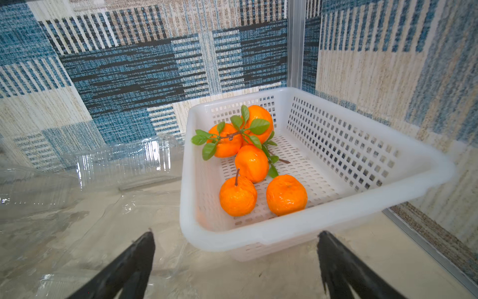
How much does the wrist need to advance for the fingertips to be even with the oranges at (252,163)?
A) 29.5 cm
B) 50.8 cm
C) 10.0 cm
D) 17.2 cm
D)
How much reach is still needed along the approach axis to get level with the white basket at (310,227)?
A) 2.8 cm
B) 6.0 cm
A)
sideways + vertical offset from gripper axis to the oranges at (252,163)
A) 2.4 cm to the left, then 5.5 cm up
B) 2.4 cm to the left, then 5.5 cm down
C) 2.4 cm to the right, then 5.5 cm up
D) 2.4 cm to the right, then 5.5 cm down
D)
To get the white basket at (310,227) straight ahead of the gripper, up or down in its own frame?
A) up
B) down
B)
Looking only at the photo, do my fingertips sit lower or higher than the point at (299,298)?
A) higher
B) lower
A)
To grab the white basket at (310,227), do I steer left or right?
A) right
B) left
A)
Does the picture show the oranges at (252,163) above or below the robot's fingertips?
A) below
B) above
B)
